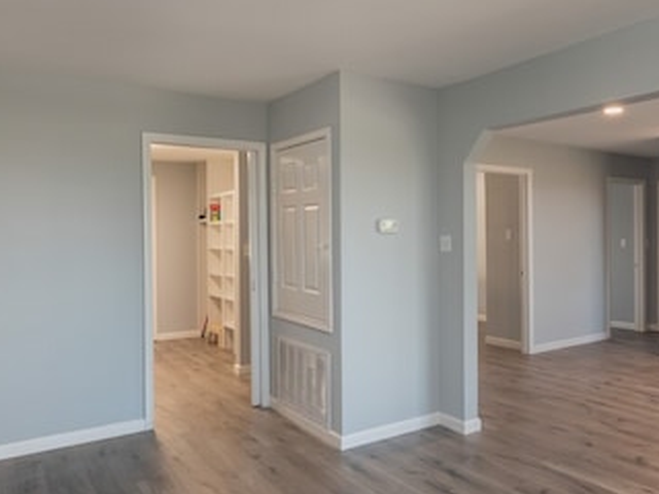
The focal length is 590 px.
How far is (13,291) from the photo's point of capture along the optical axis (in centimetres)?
423

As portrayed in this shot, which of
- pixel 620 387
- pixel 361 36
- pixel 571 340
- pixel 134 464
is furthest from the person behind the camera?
pixel 571 340

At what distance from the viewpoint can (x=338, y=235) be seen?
3.93 m

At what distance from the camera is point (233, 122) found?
4835mm

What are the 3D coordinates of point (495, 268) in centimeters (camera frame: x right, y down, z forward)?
(214, 27, 724)

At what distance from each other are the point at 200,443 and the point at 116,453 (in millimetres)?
509

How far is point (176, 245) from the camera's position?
28.3 feet

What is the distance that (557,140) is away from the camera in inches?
257

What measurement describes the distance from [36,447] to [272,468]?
1.63 m

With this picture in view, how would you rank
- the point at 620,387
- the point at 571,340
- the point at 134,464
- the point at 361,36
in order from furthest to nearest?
1. the point at 571,340
2. the point at 620,387
3. the point at 134,464
4. the point at 361,36

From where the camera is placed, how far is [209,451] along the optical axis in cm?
409

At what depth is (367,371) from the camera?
4.05 metres

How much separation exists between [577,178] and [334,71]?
14.4ft

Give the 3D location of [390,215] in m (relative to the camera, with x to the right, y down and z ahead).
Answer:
(0.46, -0.23, 4.11)

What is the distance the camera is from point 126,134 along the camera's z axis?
452 centimetres

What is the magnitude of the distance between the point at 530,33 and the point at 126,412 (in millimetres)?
3715

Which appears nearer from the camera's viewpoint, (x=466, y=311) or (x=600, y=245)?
(x=466, y=311)

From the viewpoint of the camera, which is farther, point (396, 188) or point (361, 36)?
point (396, 188)

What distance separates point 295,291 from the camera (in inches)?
179

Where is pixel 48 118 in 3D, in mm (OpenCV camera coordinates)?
(-1795, -859, 4309)

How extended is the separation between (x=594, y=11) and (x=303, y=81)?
2106mm

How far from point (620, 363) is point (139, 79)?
5.25m

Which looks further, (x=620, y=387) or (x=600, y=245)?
(x=600, y=245)
